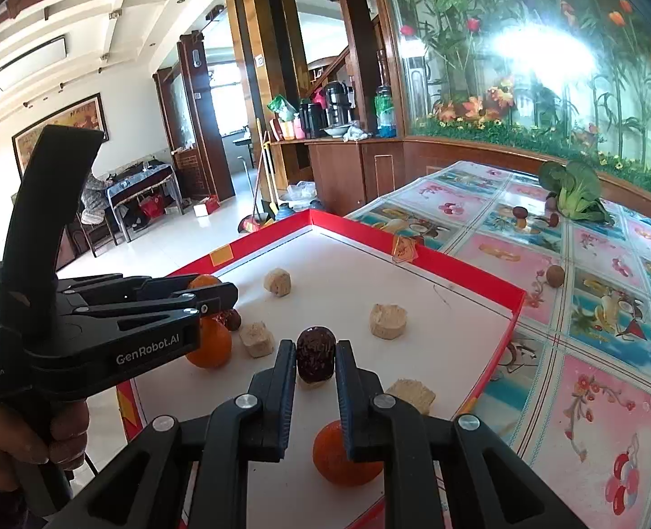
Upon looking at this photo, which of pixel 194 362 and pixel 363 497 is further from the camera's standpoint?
pixel 194 362

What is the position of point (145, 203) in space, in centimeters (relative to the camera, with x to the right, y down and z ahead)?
(-244.8, -86.6, 316.8)

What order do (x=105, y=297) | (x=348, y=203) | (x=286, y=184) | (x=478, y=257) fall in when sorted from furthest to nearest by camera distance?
1. (x=286, y=184)
2. (x=348, y=203)
3. (x=478, y=257)
4. (x=105, y=297)

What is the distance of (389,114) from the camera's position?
51.39 inches

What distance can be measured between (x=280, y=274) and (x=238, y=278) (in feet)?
0.21

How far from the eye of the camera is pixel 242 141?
374.9 cm

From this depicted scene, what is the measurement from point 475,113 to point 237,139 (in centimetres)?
382.4

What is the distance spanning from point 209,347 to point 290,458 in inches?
3.31

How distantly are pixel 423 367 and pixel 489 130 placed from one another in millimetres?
1344

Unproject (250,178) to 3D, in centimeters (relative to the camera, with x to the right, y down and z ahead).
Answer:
(-111.5, -129.3, 391.8)

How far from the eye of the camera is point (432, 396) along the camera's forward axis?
0.12 metres

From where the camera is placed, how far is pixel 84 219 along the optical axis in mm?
2364

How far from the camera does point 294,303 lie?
0.23m

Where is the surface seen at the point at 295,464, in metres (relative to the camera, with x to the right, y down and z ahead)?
(-0.014, 0.101, 0.114)

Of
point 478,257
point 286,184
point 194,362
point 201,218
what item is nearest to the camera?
point 194,362

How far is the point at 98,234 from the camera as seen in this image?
2.68 m

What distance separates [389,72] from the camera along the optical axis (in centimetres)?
120.3

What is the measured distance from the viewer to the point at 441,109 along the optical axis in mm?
1173

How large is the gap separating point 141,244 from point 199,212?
31.19 inches

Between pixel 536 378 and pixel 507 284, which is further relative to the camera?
pixel 507 284

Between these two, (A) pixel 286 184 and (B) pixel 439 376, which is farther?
(A) pixel 286 184

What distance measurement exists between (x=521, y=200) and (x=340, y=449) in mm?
503

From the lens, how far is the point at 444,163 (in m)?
1.24
